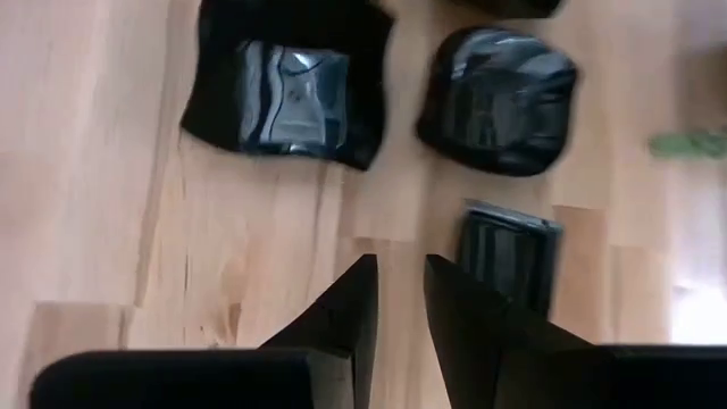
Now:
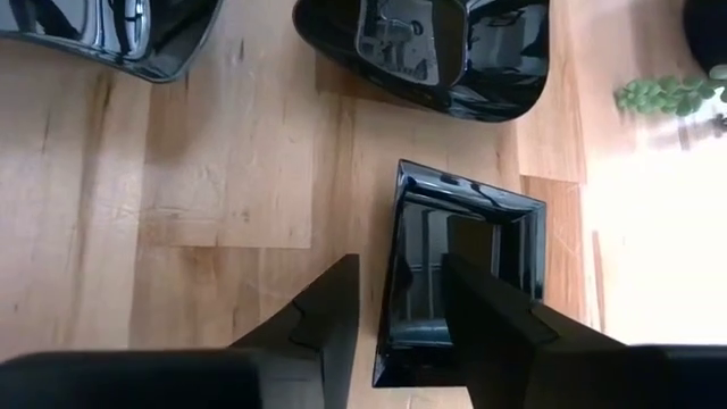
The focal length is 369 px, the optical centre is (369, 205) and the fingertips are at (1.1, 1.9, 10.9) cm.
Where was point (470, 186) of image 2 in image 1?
[508, 214]
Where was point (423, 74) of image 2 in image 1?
[488, 144]
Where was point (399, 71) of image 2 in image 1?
[473, 144]
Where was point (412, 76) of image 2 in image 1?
[481, 146]
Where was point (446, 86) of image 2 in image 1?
[500, 152]
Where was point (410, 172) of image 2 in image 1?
[471, 206]
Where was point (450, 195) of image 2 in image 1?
[495, 219]
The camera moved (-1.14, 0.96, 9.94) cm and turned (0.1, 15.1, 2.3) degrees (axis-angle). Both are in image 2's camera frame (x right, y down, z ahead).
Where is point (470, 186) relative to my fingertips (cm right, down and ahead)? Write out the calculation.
Match in image 1: (508, 214)
Lens distortion: small
Corrected for the turn = (508, 214) rotated by (-0.1, -15.1, -2.3) degrees = (405, 211)
Shift in x = 405 - 470 = -65 px
Pixels from centre = 405 - 369 = 36 px
Depth = (focal length * move right - pixels from centre * move ahead) / shift = (369 * (-1.14) - 36 * 9.94) / (-65) = (-420.66 - 357.84) / (-65) = -778.5 / (-65) = 12.0 cm
Right of the camera = (x - centre x) * depth / focal length = (470 - 369) * 12.0 / 369 = 3.3 cm
Down from the camera = (y - centre y) * depth / focal length = (186 - 205) * 12.0 / 369 = -0.6 cm
From the fingertips = (right, down, depth) - fingertips = (3.3, -0.6, 12.0) - (1.1, 1.9, 10.9) = (2.2, -2.5, 1.1) cm
Would the fingertips close on that exact spot? no
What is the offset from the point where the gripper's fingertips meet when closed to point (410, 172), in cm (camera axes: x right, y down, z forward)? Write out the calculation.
Match in image 1: (471, 206)
Lens distortion: small
Corrected for the turn = (471, 206) rotated by (-0.1, -15.1, -2.3) degrees = (371, 205)
Shift in x = 371 - 410 = -39 px
Pixels from centre = 371 - 369 = 2 px
Depth = (focal length * move right - pixels from centre * move ahead) / shift = (369 * (-1.14) - 2 * 9.94) / (-39) = (-420.66 - 19.88) / (-39) = -440.54 / (-39) = 11.3 cm
Right of the camera = (x - centre x) * depth / focal length = (410 - 369) * 11.3 / 369 = 1.3 cm
Down from the camera = (y - centre y) * depth / focal length = (172 - 205) * 11.3 / 369 = -1.0 cm
From the fingertips = (right, down, depth) - fingertips = (1.3, -1.0, 11.3) - (1.1, 1.9, 10.9) = (0.2, -2.9, 0.4) cm
Would the fingertips close on that exact spot? no
